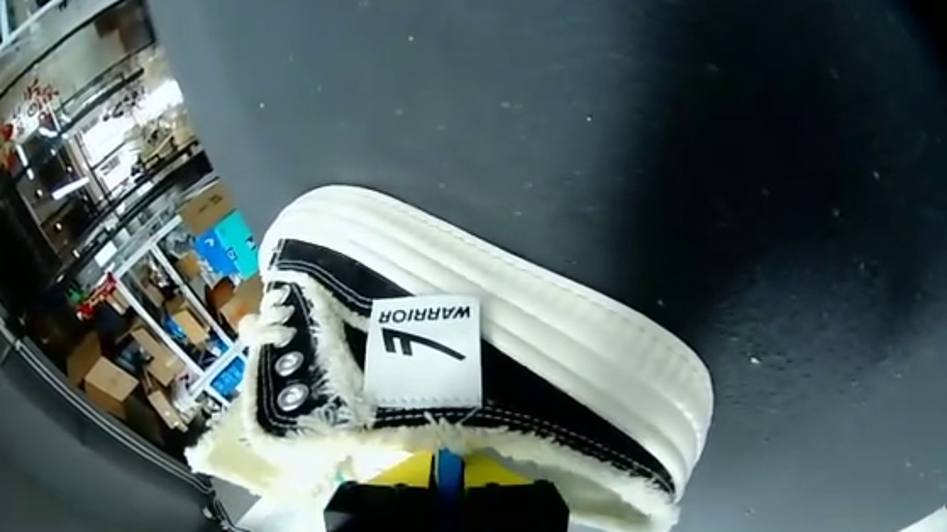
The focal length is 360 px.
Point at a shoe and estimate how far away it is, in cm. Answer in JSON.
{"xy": [597, 399], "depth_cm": 9.1}
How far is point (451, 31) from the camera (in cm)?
7.5
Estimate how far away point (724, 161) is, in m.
0.054
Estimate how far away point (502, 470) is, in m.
0.089
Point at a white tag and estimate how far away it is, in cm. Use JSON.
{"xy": [424, 343], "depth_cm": 10.5}
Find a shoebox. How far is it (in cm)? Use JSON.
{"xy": [209, 207], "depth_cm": 120.6}
